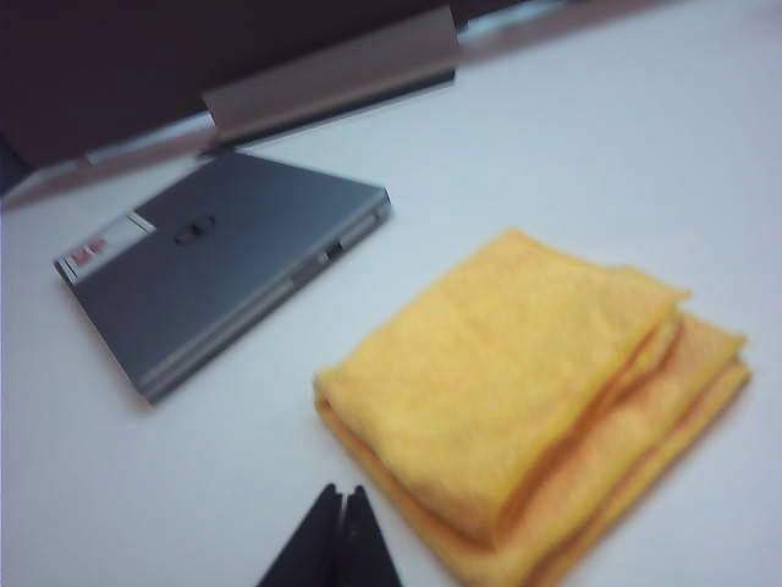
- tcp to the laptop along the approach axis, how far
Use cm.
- The laptop: 33.2cm.
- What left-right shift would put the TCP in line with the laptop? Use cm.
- Around 16.7cm to the left.
